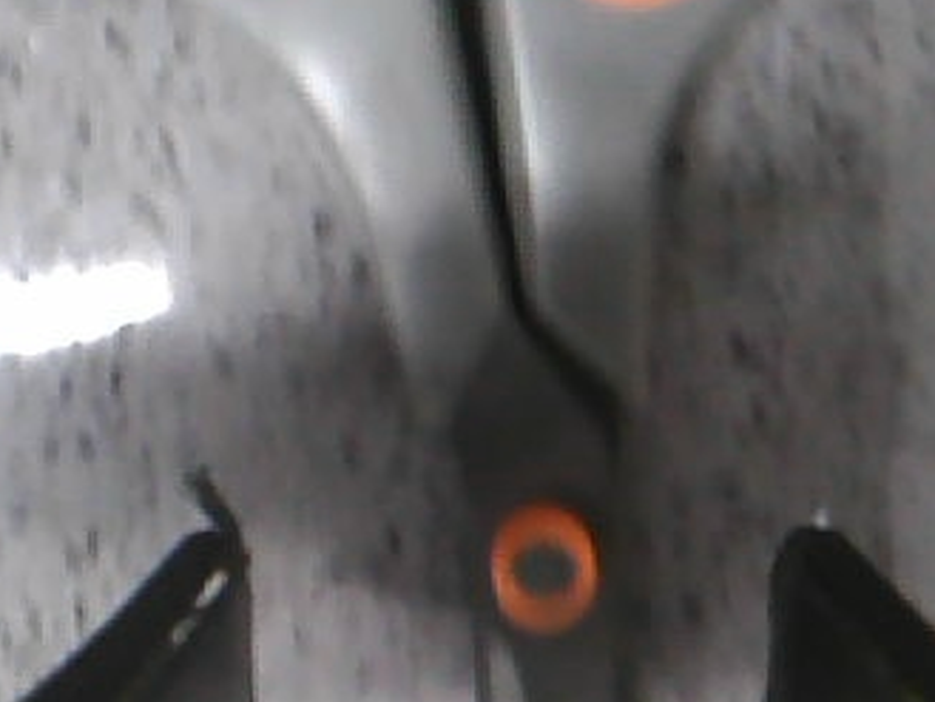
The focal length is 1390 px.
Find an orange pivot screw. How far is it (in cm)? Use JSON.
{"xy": [544, 552], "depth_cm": 13.8}
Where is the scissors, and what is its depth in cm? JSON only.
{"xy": [510, 211], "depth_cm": 13.4}
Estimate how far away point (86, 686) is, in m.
0.089
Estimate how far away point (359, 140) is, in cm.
13.1
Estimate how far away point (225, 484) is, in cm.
14.4
